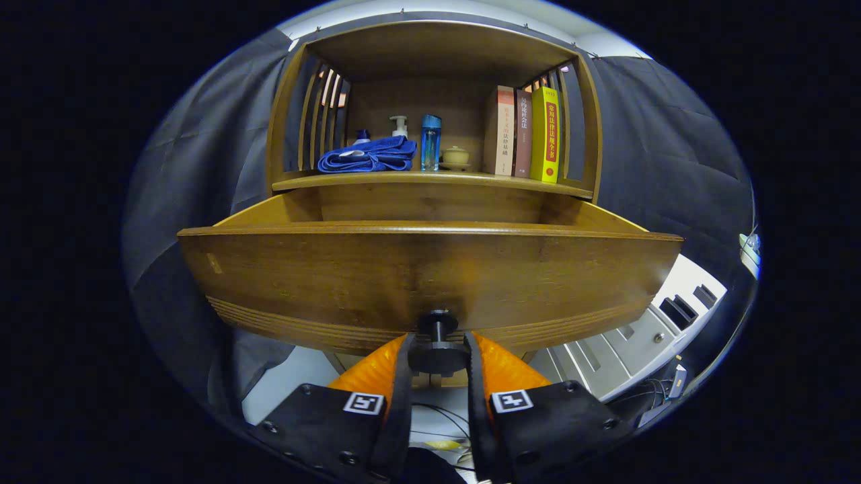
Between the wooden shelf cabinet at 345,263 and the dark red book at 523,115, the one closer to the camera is the wooden shelf cabinet.
